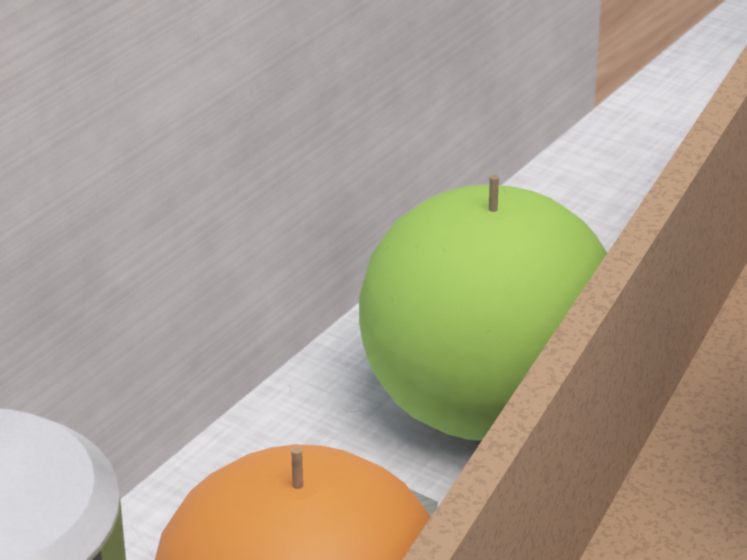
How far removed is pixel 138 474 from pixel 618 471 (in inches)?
16.33

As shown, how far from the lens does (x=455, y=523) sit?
436mm

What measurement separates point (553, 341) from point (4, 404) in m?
0.390

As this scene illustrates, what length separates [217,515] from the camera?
460mm

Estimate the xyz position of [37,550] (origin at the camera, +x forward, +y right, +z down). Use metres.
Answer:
(0.340, -0.055, 0.045)

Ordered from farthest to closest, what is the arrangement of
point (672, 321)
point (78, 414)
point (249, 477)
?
point (78, 414)
point (672, 321)
point (249, 477)

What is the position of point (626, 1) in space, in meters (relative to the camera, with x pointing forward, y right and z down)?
(2.433, 0.297, -0.328)

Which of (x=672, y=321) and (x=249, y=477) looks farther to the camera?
(x=672, y=321)

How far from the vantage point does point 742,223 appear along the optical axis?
2.062ft

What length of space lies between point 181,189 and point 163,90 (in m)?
0.052

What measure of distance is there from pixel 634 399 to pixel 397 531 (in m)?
0.112

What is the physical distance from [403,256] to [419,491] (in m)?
0.064

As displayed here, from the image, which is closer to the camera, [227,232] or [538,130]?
[227,232]

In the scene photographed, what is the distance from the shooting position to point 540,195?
1.873ft

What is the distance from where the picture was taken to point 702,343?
2.010 feet

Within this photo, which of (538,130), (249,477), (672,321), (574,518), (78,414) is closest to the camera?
(249,477)

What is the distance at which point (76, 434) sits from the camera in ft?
1.213

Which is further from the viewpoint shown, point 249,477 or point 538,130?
point 538,130

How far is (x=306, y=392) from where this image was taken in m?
0.598

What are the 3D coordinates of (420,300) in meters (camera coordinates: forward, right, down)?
(0.544, 0.012, 0.005)

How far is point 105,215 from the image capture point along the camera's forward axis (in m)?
0.845

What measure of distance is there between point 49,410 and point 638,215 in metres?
0.385

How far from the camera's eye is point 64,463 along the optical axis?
35.9 cm
